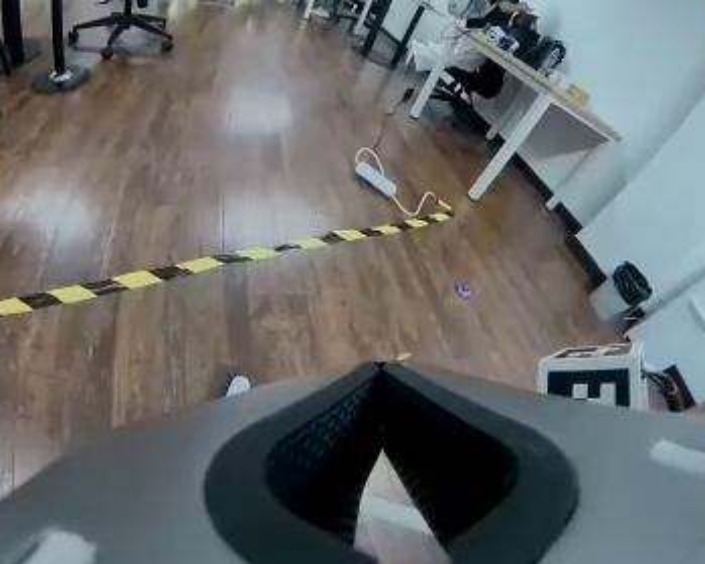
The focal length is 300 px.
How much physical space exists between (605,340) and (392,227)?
4.300 feet

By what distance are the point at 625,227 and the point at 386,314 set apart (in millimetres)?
1606

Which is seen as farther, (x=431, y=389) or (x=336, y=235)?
(x=336, y=235)

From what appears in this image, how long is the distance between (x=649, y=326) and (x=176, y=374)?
2138mm

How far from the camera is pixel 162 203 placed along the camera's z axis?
87.9cm

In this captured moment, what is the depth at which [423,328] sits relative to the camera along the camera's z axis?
1.00m

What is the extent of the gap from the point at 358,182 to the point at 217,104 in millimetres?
806

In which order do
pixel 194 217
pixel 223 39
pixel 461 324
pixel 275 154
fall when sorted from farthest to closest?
1. pixel 223 39
2. pixel 275 154
3. pixel 461 324
4. pixel 194 217

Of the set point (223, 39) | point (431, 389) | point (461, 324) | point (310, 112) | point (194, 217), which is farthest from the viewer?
point (223, 39)

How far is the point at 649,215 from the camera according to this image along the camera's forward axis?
1.26 meters

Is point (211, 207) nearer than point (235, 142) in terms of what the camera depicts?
Yes

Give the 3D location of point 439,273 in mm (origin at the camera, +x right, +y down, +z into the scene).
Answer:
(341, -26, 1178)

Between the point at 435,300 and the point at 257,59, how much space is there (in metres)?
1.93

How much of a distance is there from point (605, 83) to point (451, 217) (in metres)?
1.67

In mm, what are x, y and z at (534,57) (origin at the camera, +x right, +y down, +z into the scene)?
(1384, -1644, 1667)

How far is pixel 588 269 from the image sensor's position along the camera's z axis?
164.7cm

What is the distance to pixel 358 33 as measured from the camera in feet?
10.26

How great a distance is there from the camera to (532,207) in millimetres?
1925

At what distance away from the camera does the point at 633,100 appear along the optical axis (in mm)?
1322

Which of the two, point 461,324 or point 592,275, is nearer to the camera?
point 461,324

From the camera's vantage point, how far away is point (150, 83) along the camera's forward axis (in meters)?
1.15

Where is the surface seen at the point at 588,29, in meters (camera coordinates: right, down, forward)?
(1.805, -1.827, 1.407)

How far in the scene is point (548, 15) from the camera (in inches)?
64.71
